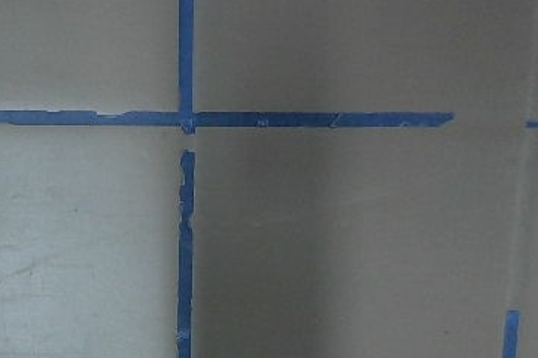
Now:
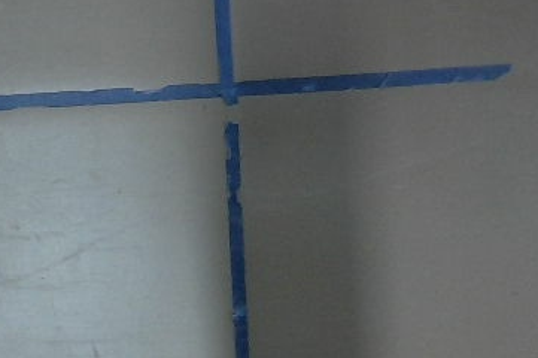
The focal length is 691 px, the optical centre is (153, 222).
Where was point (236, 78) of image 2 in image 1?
[194, 108]
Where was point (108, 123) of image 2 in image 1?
[68, 143]
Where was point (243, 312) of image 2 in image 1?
[187, 335]
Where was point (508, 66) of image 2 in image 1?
[451, 115]
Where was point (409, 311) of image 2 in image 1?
[346, 343]
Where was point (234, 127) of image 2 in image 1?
[190, 155]
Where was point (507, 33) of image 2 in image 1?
[449, 86]
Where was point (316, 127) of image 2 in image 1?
[267, 162]
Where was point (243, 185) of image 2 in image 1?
[195, 212]
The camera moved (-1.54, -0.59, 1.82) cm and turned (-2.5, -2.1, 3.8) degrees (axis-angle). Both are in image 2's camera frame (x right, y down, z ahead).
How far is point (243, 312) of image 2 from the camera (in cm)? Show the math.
Same point in image 1: (187, 335)
Lens distortion: small
Without the rotation = (187, 335) rotated by (2.5, 2.1, -3.8) degrees = (219, 301)
Shift in x = 219 - 243 = -24 px
Pixels from centre = 219 - 153 = 66 px
Depth = (focal length × move right - pixels from centre × move ahead) / shift = (691 × (-1.54) - 66 × 1.82) / (-24) = (-1064.14 - 120.12) / (-24) = -1184.26 / (-24) = 49.3 cm
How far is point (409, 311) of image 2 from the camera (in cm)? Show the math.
Same point in image 1: (346, 343)
Lens distortion: small
Without the rotation = (346, 343) rotated by (2.5, 2.1, -3.8) degrees = (379, 299)
Shift in x = 379 - 409 = -30 px
Pixels from centre = 379 - 153 = 226 px
Depth = (focal length × move right - pixels from centre × move ahead) / shift = (691 × (-1.54) - 226 × 1.82) / (-30) = (-1064.14 - 411.32) / (-30) = -1475.46 / (-30) = 49.2 cm
